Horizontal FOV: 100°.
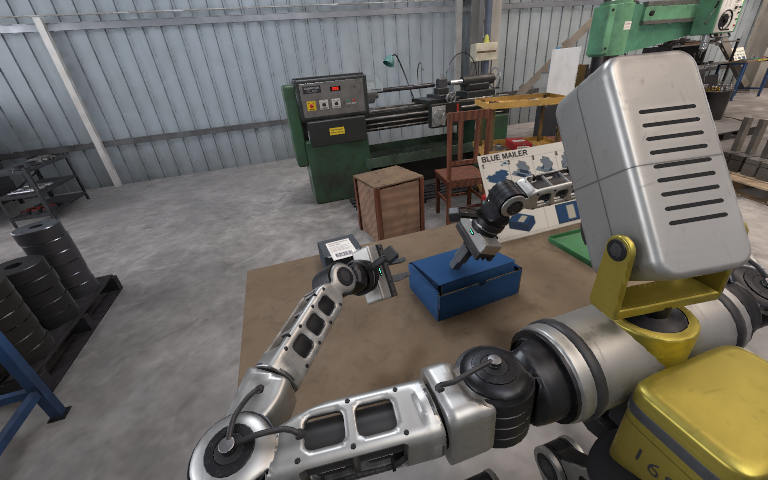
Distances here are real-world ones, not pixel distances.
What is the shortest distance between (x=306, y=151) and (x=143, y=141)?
11.426 ft

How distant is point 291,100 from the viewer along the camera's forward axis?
10.756 feet

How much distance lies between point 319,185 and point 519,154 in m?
2.86

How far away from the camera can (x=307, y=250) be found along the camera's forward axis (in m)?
2.83

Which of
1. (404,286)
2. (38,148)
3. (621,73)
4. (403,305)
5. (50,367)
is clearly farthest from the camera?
(38,148)

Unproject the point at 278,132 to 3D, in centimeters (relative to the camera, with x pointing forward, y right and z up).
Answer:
(580.6, -189.6, 193.2)

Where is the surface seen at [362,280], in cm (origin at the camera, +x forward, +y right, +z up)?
(58.7, -3.9, -7.4)

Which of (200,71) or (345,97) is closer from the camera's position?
(345,97)

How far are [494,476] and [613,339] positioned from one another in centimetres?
61.3

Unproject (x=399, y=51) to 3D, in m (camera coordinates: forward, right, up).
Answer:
(5.876, 0.282, 3.428)

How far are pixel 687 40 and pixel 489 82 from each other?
6701mm

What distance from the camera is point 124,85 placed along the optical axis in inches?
191.34

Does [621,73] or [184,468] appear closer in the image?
[621,73]

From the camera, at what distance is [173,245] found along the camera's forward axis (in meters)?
3.15

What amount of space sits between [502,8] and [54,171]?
320.18 inches

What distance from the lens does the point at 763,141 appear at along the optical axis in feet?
15.05

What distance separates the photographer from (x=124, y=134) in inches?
201.21

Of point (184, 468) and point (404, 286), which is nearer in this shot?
point (404, 286)

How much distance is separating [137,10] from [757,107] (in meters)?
11.53

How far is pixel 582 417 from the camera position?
37.6 cm

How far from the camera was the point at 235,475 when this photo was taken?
0.31 m

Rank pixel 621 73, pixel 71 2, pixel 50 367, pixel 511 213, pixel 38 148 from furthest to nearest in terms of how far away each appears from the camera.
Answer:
pixel 38 148 > pixel 71 2 > pixel 50 367 > pixel 511 213 > pixel 621 73

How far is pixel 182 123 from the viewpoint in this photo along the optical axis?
529.2 centimetres
